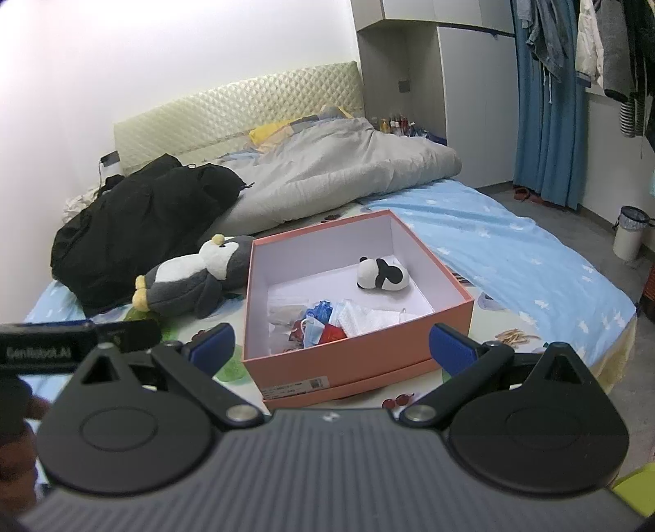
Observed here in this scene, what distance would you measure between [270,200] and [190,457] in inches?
32.74

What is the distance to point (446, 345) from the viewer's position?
4.23 inches

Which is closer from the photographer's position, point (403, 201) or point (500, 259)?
point (500, 259)

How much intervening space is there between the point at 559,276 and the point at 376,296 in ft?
1.351

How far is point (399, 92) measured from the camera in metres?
2.025

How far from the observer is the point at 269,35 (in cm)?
169.2

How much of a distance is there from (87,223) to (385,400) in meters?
0.917

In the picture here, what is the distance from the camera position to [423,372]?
1.337ft

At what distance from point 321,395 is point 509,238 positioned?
58.8 cm

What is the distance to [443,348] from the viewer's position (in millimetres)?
111

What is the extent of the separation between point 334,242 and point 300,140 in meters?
0.969

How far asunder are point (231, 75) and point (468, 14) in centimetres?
167.0

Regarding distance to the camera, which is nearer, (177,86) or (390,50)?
(177,86)

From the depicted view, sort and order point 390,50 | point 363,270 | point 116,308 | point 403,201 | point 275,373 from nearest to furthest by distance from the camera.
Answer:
1. point 275,373
2. point 363,270
3. point 116,308
4. point 403,201
5. point 390,50

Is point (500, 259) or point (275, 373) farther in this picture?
point (500, 259)

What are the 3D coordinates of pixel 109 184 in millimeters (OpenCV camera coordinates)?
(-1525, -478, 1632)

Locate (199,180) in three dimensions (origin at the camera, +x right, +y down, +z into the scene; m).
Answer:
(-0.361, -0.200, 0.753)

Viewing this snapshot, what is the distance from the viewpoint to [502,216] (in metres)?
0.771

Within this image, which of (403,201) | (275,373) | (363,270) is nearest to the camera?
(275,373)

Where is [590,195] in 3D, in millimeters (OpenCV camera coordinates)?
(1896, -433, 1607)

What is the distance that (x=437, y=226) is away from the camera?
776 mm

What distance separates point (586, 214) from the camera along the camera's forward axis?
1668 millimetres

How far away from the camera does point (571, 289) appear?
18.92 inches
